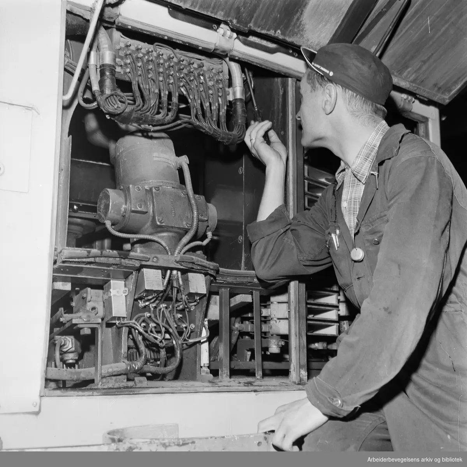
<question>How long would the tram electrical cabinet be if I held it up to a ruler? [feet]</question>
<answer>3.2</answer>
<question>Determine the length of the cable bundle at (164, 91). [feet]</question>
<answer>1.5</answer>
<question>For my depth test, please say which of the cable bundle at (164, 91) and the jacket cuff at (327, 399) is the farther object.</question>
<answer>cable bundle</answer>
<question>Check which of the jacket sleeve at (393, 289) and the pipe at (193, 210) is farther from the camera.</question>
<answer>pipe</answer>
